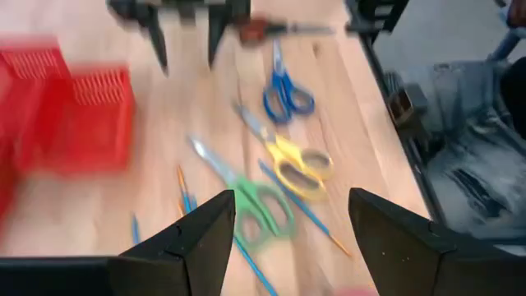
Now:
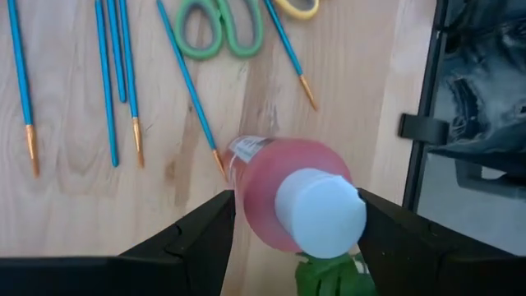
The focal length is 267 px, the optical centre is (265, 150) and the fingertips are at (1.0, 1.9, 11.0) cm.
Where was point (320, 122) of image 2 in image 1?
[357, 267]
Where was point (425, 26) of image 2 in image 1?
[404, 168]
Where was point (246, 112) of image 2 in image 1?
[300, 277]
